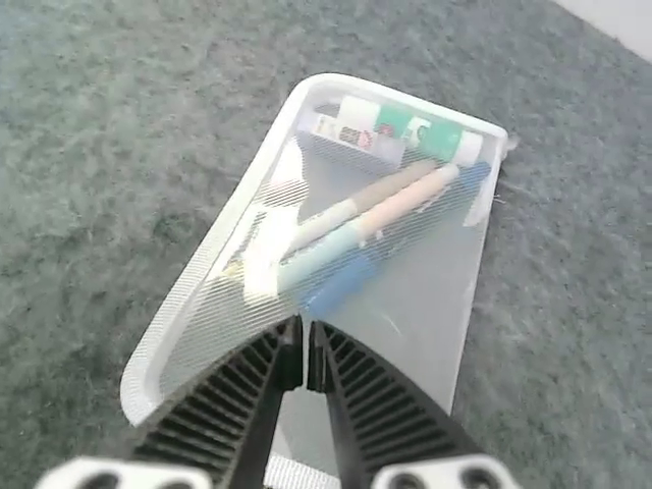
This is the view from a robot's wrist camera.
Which is closer to the camera if you compare point (x=66, y=184) and point (x=121, y=60)?
Point (x=66, y=184)
camera to point (x=217, y=233) distance pls
Roughly is fine.
23 cm
Between point (x=227, y=447) and point (x=573, y=195), which is further from where the shot was taken?
Point (x=573, y=195)
So how far is point (x=217, y=233) from point (x=573, y=195)? Roughly is fine.
21 cm
